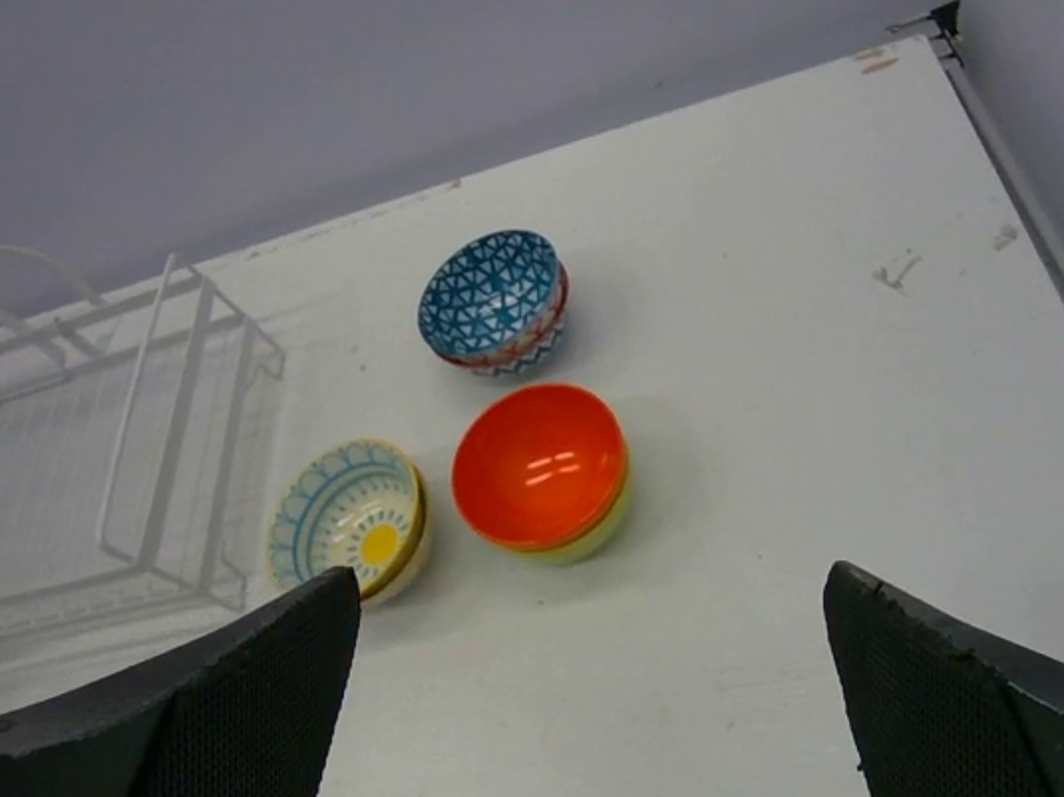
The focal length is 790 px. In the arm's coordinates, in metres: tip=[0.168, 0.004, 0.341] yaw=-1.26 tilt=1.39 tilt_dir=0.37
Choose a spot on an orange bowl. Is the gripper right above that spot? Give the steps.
Orange bowl: pixel (539, 460)
Where the gripper would land: (778, 782)
Gap right in the picture ≈ -0.133 m
Gap up in the picture ≈ 0.203 m
Picture right, in the arm's axes = (cos(yaw), sin(yaw)) = (cos(-1.26), sin(-1.26)) = (0.306, -0.952)
Picture up, in the arm's axes = (-sin(yaw), cos(yaw)) = (0.952, 0.306)
Move = gap right * picture right + gap up * picture up = -0.133 * (0.306, -0.952) + 0.203 * (0.952, 0.306) = (0.153, 0.189) m
Goal = tip + move = (0.168, 0.004) + (0.153, 0.189) = (0.321, 0.193) m
Length of the move = sqrt(0.153^2 + 0.189^2) = 0.243 m
Lined up (within 0.02 m)? 0.243 >= 0.02, so no
